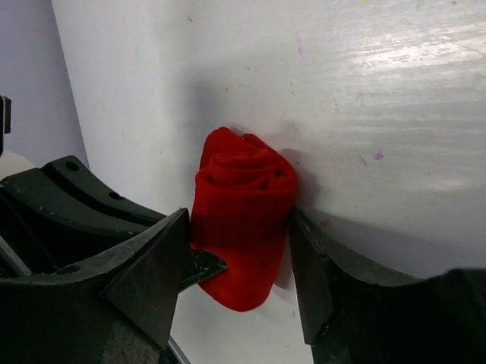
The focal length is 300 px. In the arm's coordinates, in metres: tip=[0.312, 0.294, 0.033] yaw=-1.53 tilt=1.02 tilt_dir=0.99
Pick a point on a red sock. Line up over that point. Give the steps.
Red sock: pixel (245, 182)
Spot straight below the gripper: (273, 205)
Error right in the image ≈ 0.010 m, ignoring height (the point only appears left of the landing spot because of the viewpoint)
Error up in the image ≈ 0.022 m
Image right, in the arm's axes = (cos(yaw), sin(yaw)) = (cos(-1.53), sin(-1.53)) = (0.041, -0.999)
Image up, in the arm's axes = (-sin(yaw), cos(yaw)) = (0.999, 0.041)
Move = error right · image right + error up · image up = 0.010 · (0.041, -0.999) + 0.022 · (0.999, 0.041) = (0.022, -0.009) m
New position = tip + move = (0.312, 0.294) + (0.022, -0.009) = (0.334, 0.285) m
Length of the move = √(0.022² + (-0.009)²) = 0.024 m
Lined up to begin with (within 0.02 m)? 0.024 ≥ 0.02, so no
